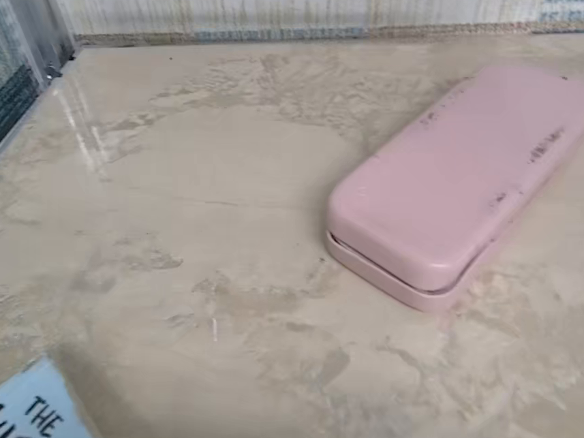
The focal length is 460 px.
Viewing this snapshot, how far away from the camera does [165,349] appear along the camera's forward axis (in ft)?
0.661

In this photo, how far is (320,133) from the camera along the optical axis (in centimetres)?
30.6

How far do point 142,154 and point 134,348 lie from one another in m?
0.141

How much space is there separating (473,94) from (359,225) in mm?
115

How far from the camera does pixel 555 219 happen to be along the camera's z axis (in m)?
0.250

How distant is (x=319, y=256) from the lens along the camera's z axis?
23.6 cm

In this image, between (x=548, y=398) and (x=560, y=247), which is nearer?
(x=548, y=398)

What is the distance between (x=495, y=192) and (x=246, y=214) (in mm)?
123

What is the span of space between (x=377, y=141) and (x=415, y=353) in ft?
0.459

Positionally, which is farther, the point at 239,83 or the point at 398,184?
the point at 239,83

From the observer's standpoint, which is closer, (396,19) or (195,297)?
(195,297)

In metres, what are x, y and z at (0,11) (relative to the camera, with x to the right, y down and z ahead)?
(-0.266, -0.176, 0.393)

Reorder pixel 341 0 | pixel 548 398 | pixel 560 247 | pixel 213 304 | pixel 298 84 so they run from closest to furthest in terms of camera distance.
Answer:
pixel 548 398, pixel 213 304, pixel 560 247, pixel 298 84, pixel 341 0

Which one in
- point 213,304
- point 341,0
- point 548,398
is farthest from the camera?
point 341,0

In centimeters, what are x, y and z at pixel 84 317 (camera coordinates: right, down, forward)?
(-10.4, 4.6, 21.3)

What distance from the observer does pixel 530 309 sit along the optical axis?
214 mm

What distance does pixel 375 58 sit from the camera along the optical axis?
1.206 feet

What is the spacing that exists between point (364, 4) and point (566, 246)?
263 mm

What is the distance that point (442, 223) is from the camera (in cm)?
20.7

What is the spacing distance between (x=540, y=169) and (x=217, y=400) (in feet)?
0.583

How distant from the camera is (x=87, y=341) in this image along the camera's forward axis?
20.4cm

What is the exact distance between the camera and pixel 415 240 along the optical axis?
20.1 cm

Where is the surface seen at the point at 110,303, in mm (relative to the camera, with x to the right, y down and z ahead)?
(-92, 40, 219)
